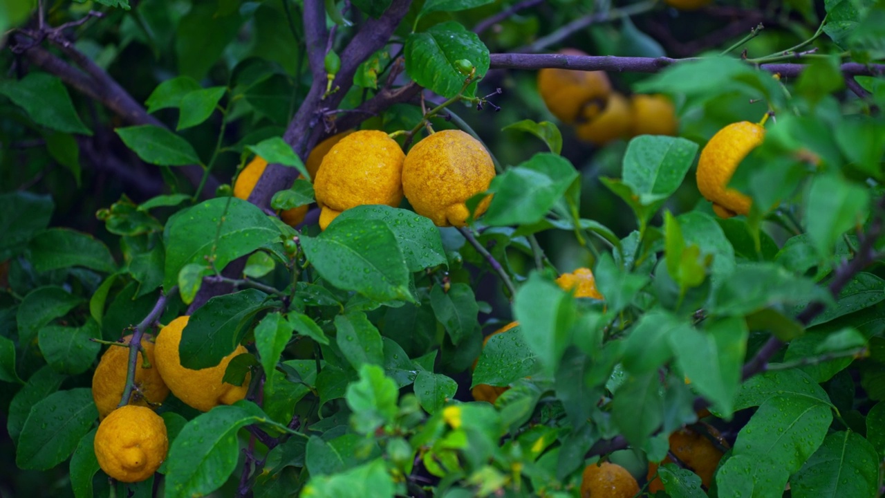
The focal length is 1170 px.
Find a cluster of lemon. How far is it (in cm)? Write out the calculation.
Location: (391, 176)
Endpoints: (237, 179), (494, 172)
Size in pixels = √((494 − 237)² + (179 − 172)²) = 257 px
Real size ≈ 20.8 cm
Distance from the camera = focal length × real size ÷ size in pixels = 1170 × 20.8 ÷ 257 = 94.7 cm
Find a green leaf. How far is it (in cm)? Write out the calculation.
Location: (209, 236)
Endpoints: (166, 250), (269, 218)
Size in pixels = √((269 − 166)² + (250 − 218)²) = 108 px
Real size ≈ 7.7 cm
Distance from the camera = focal length × real size ÷ size in pixels = 1170 × 7.7 ÷ 108 = 83.4 cm
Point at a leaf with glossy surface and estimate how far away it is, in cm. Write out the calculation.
Location: (360, 260)
Endpoints: (303, 235), (408, 282)
Size in pixels = √((408 − 303)² + (282 − 235)²) = 115 px
Real size ≈ 8.1 cm
Distance from the camera = focal length × real size ÷ size in pixels = 1170 × 8.1 ÷ 115 = 82.4 cm
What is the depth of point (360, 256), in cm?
82.6
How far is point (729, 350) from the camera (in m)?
0.681
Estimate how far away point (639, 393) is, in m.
0.735
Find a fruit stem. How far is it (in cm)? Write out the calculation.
Location: (138, 343)
Endpoints: (117, 407), (175, 286)
Size in pixels = √((175 − 117)² + (407 − 286)²) = 134 px
Real size ≈ 10.9 cm
Distance from the camera = focal length × real size ÷ size in pixels = 1170 × 10.9 ÷ 134 = 95.2 cm
